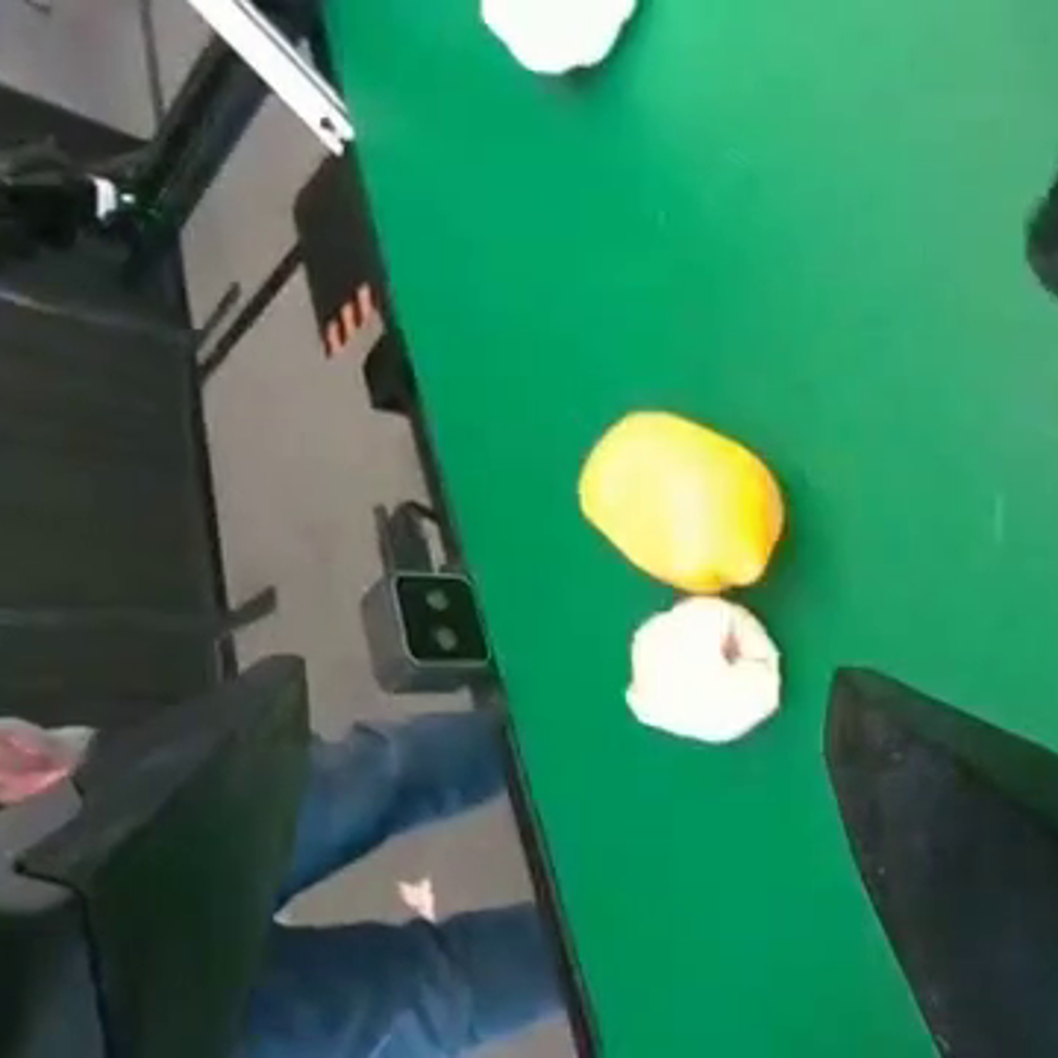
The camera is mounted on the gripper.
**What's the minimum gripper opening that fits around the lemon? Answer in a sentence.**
I'd estimate 6.6 centimetres.

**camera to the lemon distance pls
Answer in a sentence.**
I'd say 29.3 centimetres.

